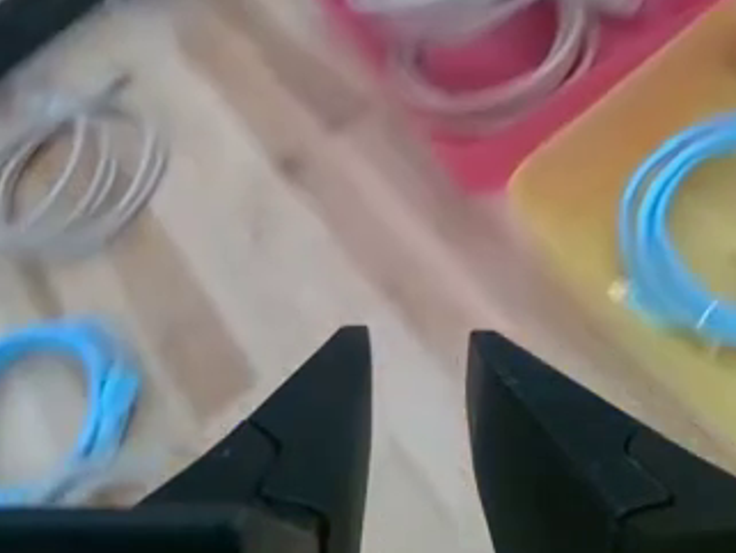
far object the point at <494, 450> vs the point at <597, 297> ... the point at <597, 297>
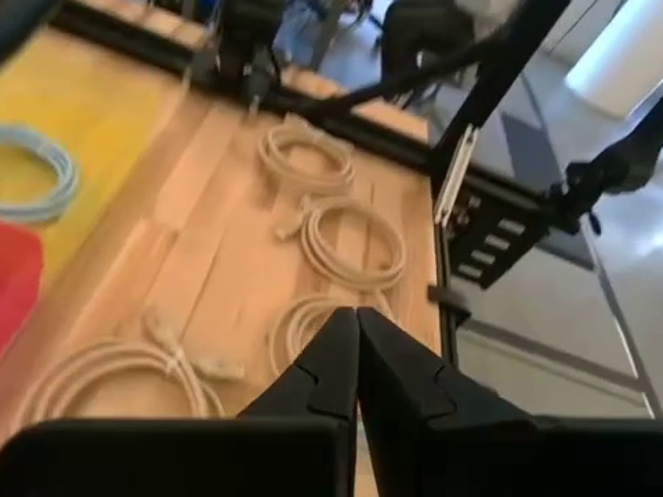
far object the point at <401, 58> vs the point at <368, 199> ... the point at <401, 58>
